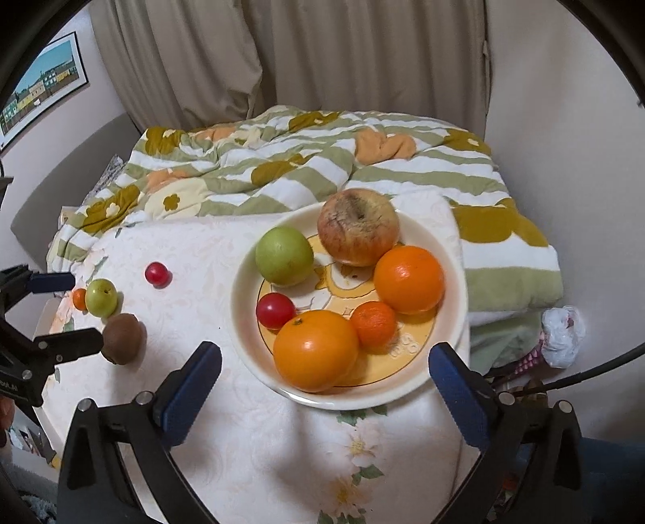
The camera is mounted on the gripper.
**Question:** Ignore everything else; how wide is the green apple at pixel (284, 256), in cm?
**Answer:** 5.0 cm, roughly.

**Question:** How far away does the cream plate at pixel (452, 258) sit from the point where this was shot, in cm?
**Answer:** About 19.2 cm from the camera.

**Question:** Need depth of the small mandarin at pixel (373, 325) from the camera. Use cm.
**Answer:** Its depth is about 16.7 cm.

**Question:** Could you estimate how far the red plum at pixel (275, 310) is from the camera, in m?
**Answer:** Around 0.191 m.

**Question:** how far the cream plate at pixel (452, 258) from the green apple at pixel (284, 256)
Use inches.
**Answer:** About 5.6 in, straight-line.

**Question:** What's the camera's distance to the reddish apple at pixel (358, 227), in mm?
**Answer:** Approximately 191 mm.

